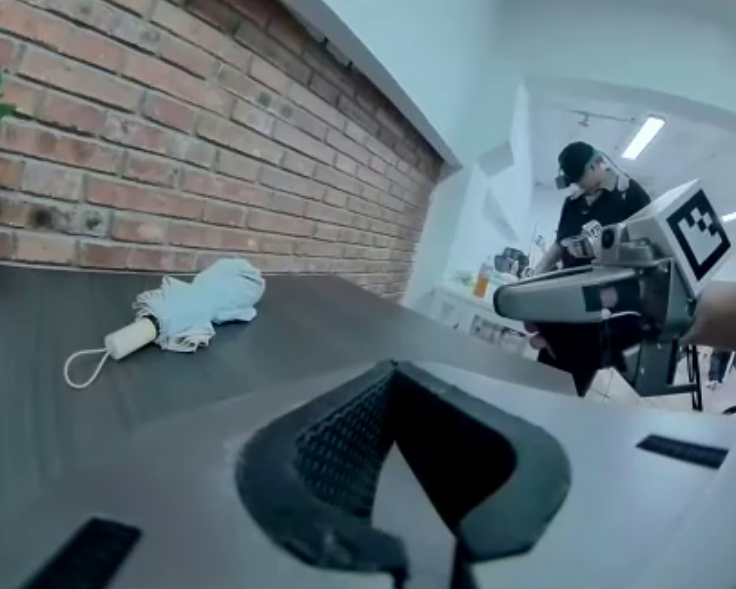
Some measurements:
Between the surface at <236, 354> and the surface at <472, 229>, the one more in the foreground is the surface at <236, 354>.
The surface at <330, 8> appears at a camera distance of 400 millimeters.
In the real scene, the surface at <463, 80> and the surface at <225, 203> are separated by 1230 millimeters, point to point.
